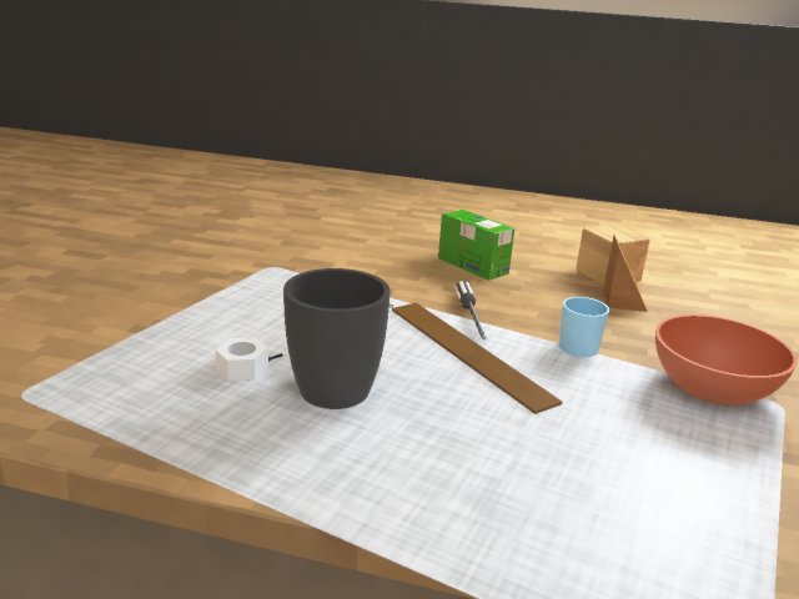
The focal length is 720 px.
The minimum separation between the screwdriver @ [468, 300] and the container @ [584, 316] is 2.8 inches.
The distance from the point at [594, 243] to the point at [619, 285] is 3.4 inches.
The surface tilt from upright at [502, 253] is 0 deg.
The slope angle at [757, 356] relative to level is 62 deg.
